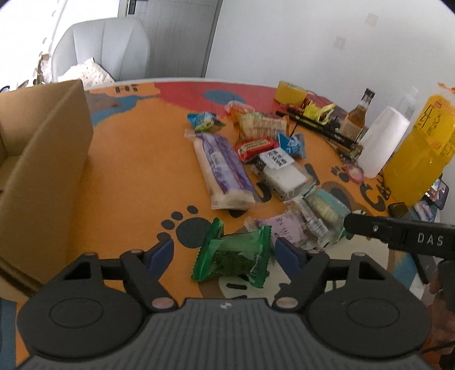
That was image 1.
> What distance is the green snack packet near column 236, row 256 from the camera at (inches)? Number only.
6.3
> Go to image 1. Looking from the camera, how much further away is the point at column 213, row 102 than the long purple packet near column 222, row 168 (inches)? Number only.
7.3
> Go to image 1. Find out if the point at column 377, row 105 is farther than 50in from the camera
no
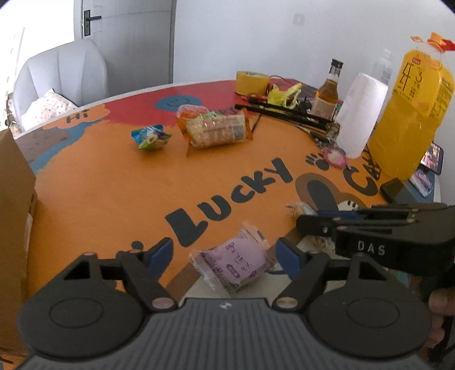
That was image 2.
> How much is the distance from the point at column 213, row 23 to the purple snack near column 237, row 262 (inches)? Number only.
56.6
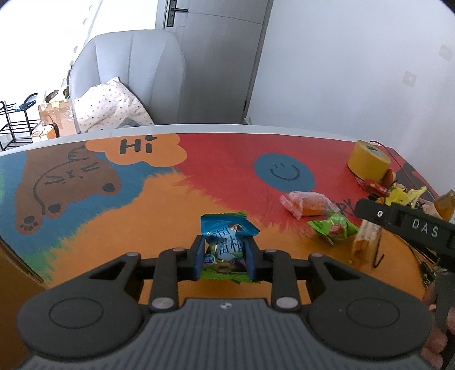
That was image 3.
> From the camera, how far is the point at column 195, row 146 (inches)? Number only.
12.4
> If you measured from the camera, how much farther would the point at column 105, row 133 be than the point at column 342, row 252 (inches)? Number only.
4.0
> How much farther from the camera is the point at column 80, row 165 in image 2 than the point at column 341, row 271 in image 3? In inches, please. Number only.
6.5
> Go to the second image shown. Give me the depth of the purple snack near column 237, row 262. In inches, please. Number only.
6.0
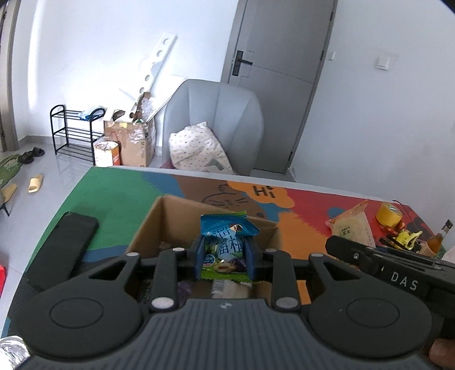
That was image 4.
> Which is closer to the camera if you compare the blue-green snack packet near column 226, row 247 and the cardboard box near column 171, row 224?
blue-green snack packet
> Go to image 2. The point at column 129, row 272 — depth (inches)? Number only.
3.0
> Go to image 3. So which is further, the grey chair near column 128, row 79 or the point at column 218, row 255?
grey chair near column 128, row 79
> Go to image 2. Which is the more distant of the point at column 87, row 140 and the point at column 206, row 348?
point at column 87, row 140
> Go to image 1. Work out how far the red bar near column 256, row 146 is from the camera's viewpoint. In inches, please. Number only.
11.3
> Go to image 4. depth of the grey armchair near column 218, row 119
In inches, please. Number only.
40.0
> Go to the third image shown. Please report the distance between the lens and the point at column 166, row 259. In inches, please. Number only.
3.6
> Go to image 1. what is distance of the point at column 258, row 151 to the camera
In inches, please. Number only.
11.3
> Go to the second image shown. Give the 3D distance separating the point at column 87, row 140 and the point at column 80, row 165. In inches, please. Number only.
2.6
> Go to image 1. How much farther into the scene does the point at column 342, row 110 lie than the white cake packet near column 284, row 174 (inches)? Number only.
16.6
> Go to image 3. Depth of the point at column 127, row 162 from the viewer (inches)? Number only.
10.4
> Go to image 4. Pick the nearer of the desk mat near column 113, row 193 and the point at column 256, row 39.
desk mat near column 113, row 193
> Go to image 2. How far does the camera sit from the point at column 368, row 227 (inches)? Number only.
4.7
